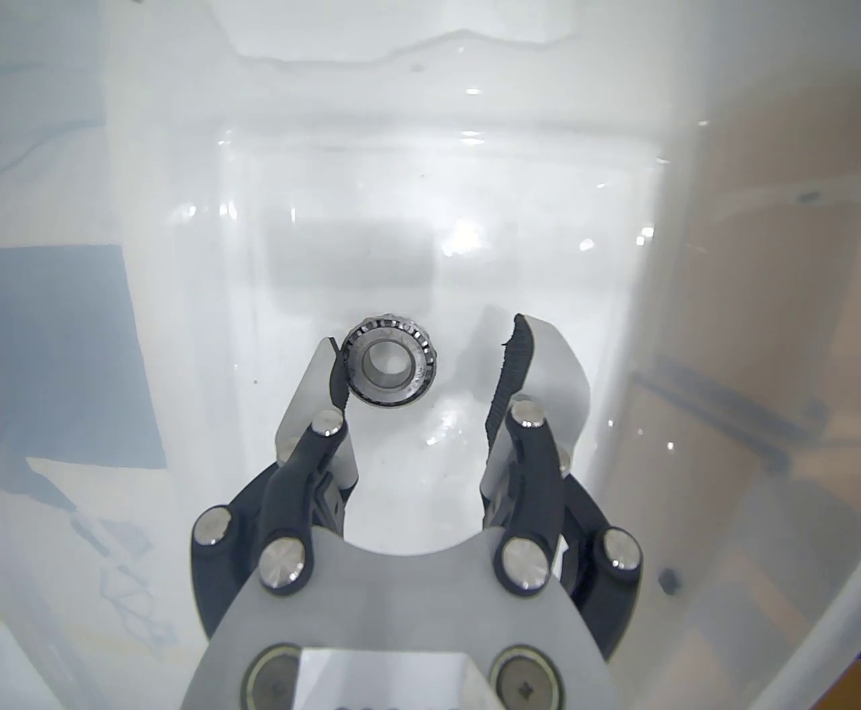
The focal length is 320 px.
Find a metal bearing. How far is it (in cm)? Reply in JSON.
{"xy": [375, 385], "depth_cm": 12.5}
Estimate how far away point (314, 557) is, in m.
0.06
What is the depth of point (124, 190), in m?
0.12
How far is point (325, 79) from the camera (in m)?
0.11
